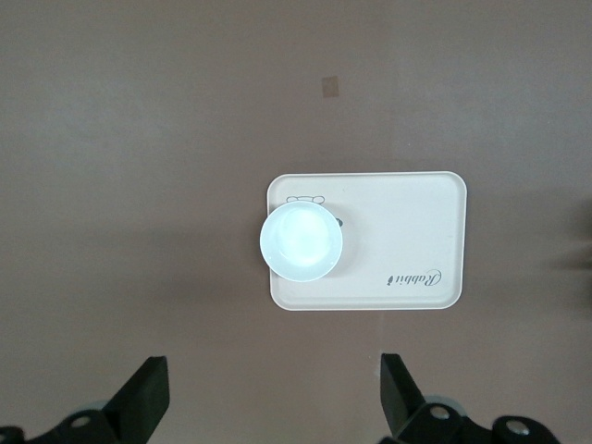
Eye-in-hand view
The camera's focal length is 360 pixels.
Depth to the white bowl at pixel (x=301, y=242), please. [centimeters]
About 55.5 cm from the camera.

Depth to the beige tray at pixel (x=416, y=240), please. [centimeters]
About 56.4 cm from the camera.

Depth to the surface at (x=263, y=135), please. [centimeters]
About 54.8 cm from the camera.

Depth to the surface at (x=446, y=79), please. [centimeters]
About 52.5 cm from the camera.

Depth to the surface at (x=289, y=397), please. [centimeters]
About 61.6 cm from the camera.

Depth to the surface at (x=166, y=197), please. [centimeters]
About 56.9 cm from the camera.

